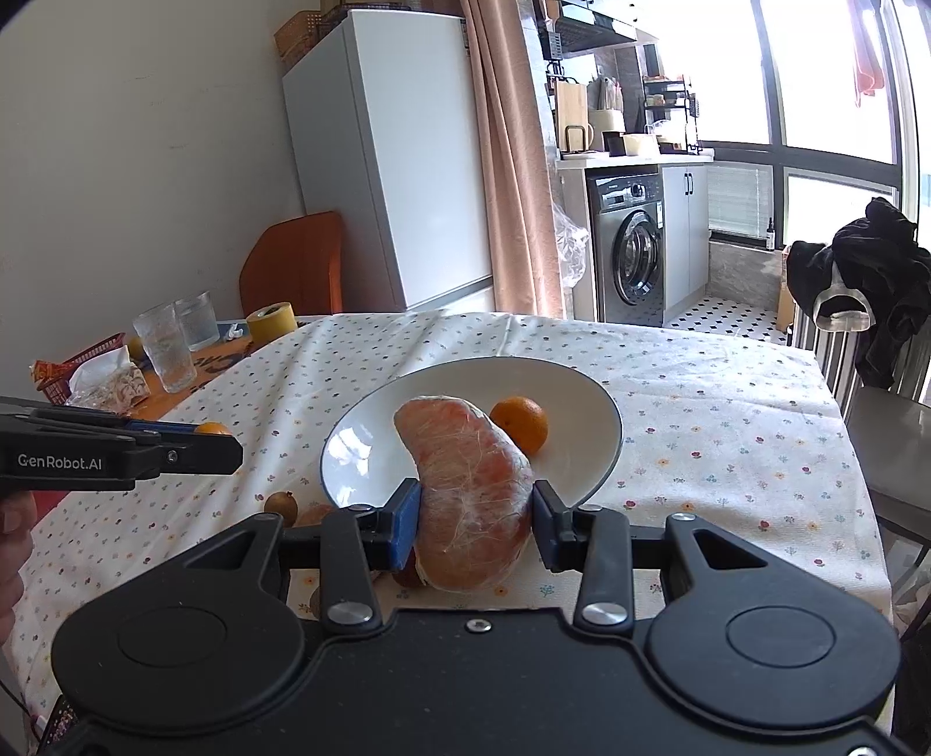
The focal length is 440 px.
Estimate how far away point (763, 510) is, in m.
0.222
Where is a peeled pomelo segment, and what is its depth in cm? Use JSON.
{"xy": [476, 478], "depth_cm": 13.6}
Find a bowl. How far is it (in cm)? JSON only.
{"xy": [363, 460], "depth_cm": 31.1}
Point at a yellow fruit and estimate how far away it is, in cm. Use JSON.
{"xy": [518, 416], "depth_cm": 29.7}
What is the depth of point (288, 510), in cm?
27.6
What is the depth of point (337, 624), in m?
0.053
